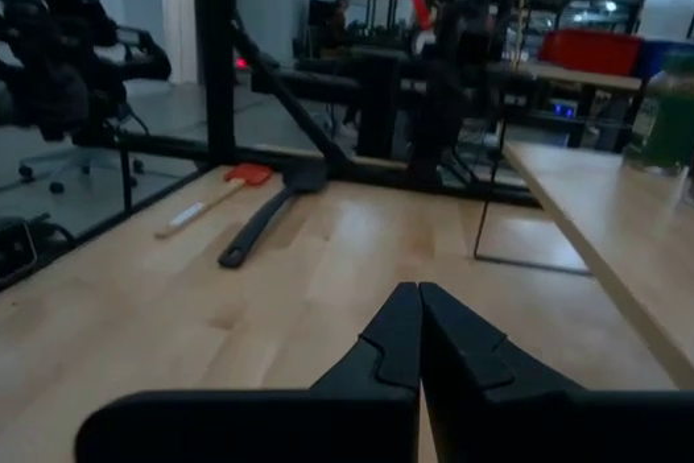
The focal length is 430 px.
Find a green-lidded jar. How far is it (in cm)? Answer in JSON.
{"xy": [659, 152], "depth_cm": 39.9}
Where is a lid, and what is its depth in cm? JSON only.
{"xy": [688, 62], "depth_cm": 37.0}
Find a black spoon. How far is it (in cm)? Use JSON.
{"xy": [304, 178], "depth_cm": 68.5}
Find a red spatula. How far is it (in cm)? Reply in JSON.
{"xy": [248, 174], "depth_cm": 71.4}
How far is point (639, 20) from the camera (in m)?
4.849
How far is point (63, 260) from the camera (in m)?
0.422
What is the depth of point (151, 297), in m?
0.385
